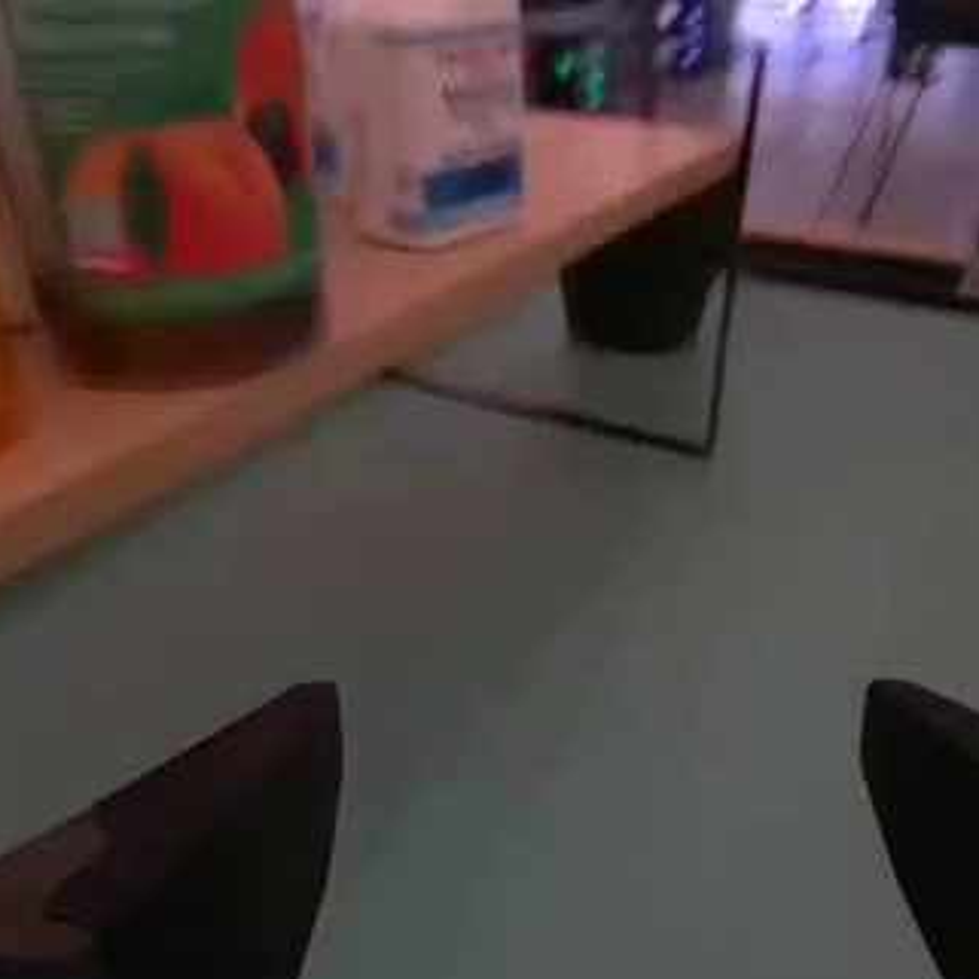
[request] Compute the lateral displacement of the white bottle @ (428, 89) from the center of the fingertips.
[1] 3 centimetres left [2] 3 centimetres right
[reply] 1
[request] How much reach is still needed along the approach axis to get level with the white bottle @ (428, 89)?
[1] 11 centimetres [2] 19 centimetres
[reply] 2
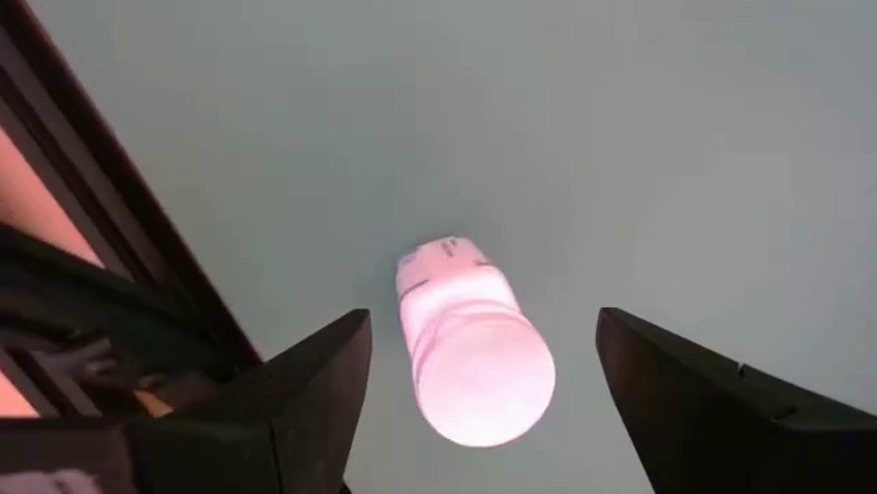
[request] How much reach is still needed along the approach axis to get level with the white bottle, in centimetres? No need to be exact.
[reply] 1 centimetre
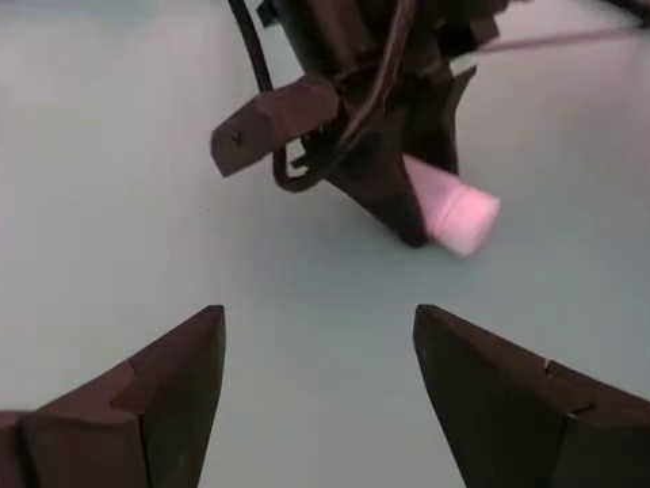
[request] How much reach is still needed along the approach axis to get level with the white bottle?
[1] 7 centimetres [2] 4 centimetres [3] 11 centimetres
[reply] 3
